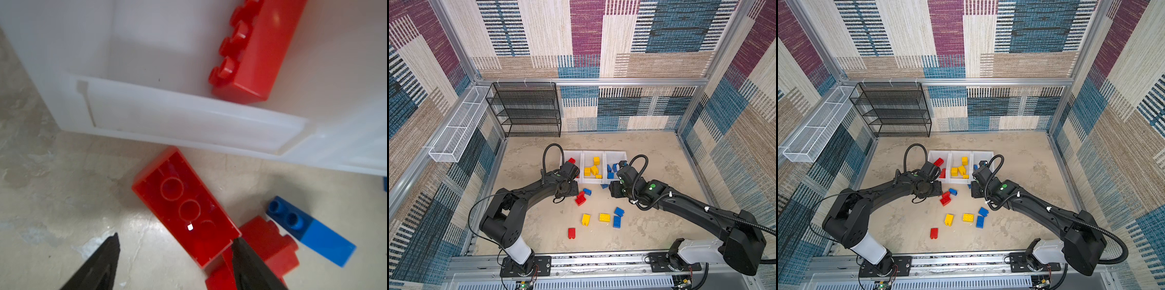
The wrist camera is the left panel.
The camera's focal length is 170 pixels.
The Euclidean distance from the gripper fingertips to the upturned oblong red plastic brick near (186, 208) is 0.02 meters.
